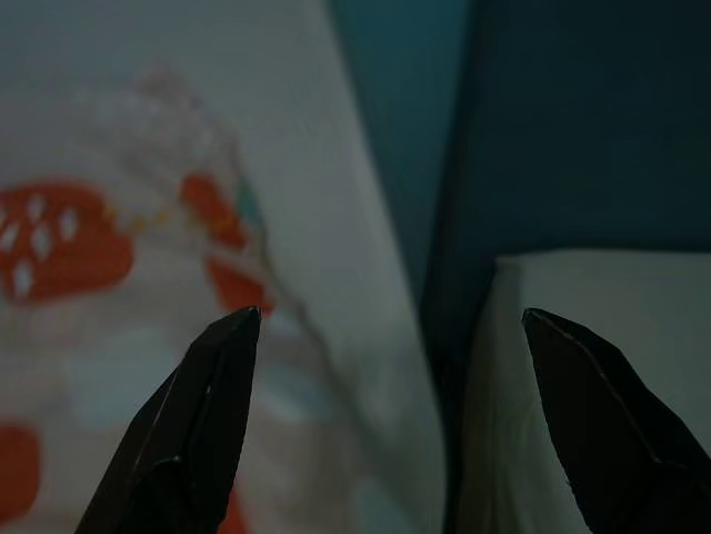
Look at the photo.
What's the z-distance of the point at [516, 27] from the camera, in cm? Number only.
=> 33.6
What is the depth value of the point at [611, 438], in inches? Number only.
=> 3.0
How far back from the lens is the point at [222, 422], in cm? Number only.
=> 8.2
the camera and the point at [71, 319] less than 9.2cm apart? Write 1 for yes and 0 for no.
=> 0
